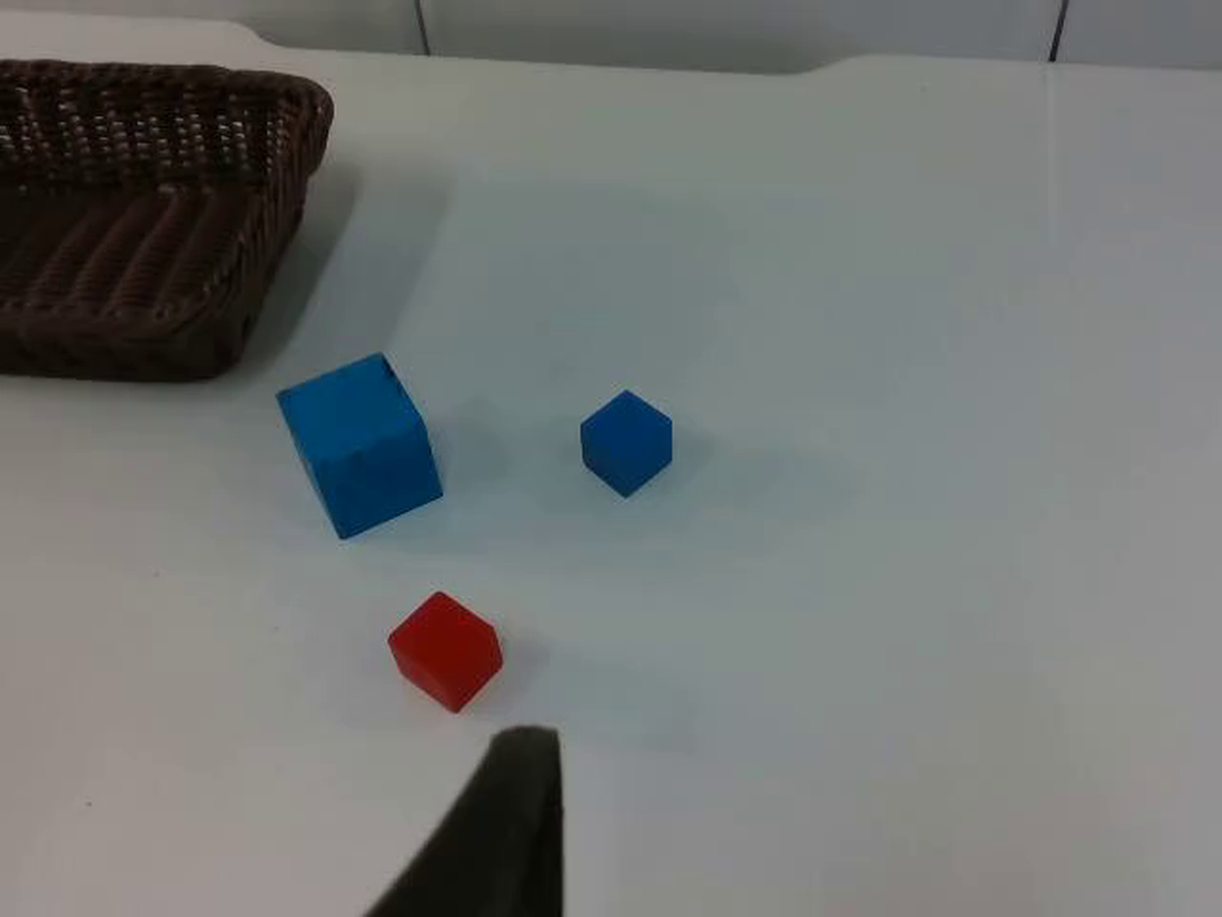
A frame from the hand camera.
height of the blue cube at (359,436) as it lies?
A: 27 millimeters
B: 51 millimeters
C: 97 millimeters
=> B
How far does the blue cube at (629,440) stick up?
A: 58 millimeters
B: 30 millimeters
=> B
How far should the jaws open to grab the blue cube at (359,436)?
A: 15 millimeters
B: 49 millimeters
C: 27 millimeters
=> B
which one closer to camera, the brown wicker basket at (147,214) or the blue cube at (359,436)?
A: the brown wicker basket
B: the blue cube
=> B
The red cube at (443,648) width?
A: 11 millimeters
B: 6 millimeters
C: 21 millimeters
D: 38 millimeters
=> D
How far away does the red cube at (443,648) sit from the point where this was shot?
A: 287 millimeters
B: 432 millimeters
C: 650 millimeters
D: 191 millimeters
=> B
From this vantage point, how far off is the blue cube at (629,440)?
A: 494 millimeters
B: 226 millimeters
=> A
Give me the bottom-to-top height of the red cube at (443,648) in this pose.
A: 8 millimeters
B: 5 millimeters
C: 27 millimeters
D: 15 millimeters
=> C
